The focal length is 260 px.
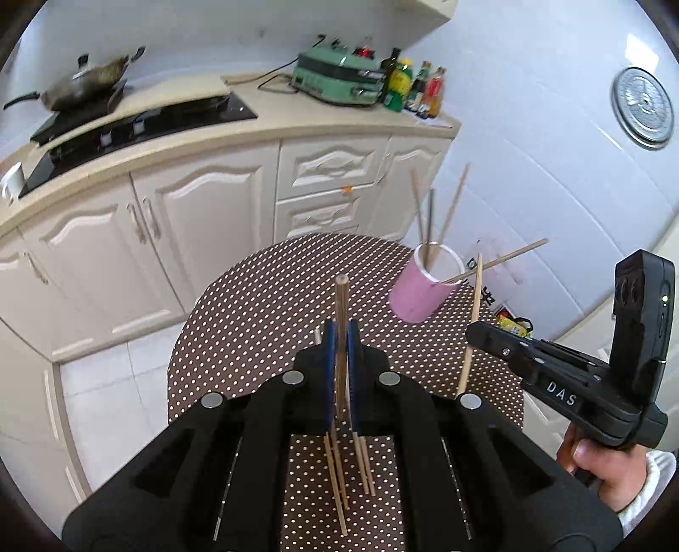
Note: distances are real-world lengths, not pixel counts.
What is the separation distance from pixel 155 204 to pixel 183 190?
0.287ft

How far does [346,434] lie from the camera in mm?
268

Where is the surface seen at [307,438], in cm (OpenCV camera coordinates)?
(-4.0, 20.7, 25.5)

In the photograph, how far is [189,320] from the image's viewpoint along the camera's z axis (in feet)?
1.040

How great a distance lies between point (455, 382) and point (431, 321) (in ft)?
0.362

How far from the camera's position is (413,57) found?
3.195ft

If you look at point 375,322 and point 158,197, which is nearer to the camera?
point 375,322

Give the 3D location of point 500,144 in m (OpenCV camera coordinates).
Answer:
(0.642, -0.478, 0.836)

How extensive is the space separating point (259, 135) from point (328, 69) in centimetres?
37.9

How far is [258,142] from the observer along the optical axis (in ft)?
1.923

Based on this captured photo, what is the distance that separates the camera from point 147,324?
80.5 cm

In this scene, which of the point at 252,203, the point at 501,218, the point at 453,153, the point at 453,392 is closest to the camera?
the point at 453,392

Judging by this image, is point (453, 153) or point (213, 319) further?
point (453, 153)

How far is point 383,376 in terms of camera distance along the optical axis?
7.7cm

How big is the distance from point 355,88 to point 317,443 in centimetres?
91.7

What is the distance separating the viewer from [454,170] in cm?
107.1

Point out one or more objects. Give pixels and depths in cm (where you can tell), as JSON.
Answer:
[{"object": "chopstick", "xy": [342, 323], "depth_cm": 11.8}, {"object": "round dotted table", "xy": [263, 306], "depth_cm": 36.2}, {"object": "green appliance", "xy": [340, 81], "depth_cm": 69.9}, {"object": "pink cup", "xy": [420, 289], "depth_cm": 34.0}, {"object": "pan", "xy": [85, 85]}]

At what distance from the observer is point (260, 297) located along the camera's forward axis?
37.1 cm
